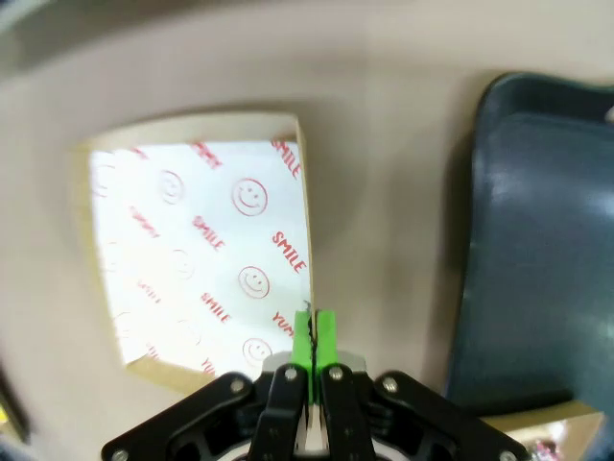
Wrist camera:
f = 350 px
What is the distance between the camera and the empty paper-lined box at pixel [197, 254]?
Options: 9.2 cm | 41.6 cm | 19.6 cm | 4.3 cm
19.6 cm
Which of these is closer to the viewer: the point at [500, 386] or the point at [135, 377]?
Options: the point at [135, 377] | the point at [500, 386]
the point at [500, 386]
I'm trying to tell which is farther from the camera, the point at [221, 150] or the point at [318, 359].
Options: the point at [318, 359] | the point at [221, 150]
the point at [221, 150]
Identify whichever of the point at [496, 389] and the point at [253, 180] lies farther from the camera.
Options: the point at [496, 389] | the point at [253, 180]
the point at [496, 389]
